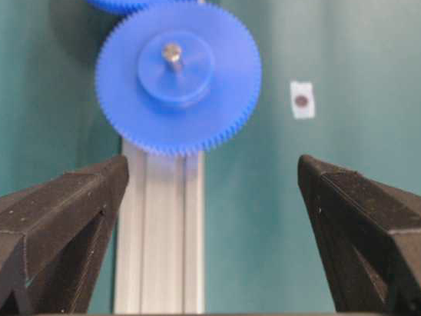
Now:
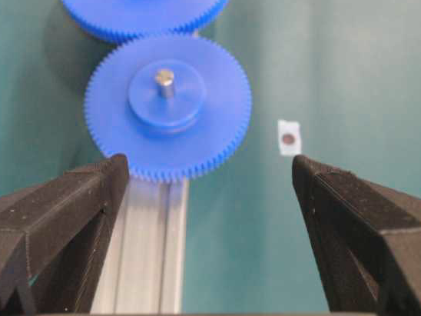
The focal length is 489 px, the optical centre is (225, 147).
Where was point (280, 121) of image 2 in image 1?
[292, 83]
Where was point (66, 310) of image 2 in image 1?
on the gripper
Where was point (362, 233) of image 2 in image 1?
on the gripper
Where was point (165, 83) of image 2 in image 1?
[173, 58]
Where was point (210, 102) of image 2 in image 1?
[220, 73]
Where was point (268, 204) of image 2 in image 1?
[284, 169]
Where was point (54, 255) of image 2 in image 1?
on the gripper
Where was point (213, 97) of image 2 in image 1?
[223, 67]
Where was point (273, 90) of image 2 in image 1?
[283, 51]
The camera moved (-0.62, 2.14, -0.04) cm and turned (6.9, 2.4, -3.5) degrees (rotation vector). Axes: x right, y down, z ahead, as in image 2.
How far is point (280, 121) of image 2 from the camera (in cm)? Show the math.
Same point in image 1: (292, 83)
Lens distortion: small
Corrected for the turn = (292, 83) rotated by (-6.9, -2.4, 3.5) degrees = (273, 146)
Parallax in y = 146 − 121 = 25 px
Pixels from centre = 146 − 147 = -1 px
Depth = (focal length × move down − pixels from centre × move ahead) / parallax = (489 × 2.14 − (-1) × (-0.04)) / 25 = (1046.46 − 0.04) / 25 = 1046.42 / 25 = 41.9 cm
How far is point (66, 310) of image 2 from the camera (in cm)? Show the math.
Same point in image 1: it moves with the camera, so can't triangulate
Depth ≈ 12.1 cm
